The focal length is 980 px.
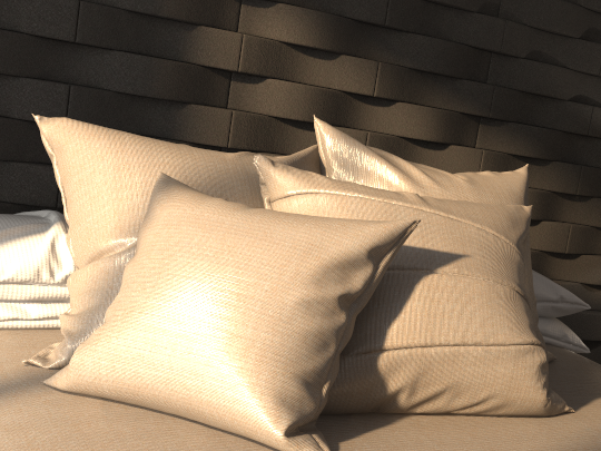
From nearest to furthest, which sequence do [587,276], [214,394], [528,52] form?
[214,394]
[528,52]
[587,276]

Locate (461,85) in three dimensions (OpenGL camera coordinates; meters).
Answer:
(0.48, 0.42, -2.92)

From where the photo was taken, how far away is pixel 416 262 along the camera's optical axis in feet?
6.03

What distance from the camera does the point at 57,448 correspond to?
1.52 m

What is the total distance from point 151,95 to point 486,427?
4.08ft

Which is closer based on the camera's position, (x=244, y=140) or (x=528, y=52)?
(x=244, y=140)

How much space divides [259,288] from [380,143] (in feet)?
4.25

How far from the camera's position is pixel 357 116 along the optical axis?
2833 millimetres

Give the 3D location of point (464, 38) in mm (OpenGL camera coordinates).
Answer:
(487, 559, -2903)

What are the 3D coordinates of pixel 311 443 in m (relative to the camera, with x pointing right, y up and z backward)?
(0.02, -0.34, -1.55)

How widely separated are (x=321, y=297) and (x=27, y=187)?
1121mm

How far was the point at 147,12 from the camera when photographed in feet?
8.28

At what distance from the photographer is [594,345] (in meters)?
3.35

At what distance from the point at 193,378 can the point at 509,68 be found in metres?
1.78

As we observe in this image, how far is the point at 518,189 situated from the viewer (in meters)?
2.41

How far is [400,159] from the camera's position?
2.30 meters

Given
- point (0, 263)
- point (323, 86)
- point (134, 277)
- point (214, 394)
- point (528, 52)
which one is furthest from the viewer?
point (528, 52)

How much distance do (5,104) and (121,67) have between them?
11.0 inches

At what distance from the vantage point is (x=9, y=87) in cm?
246

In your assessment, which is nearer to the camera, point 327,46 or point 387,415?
point 387,415

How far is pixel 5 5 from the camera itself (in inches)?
95.7

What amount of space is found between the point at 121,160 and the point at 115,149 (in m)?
0.03

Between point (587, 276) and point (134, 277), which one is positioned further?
point (587, 276)
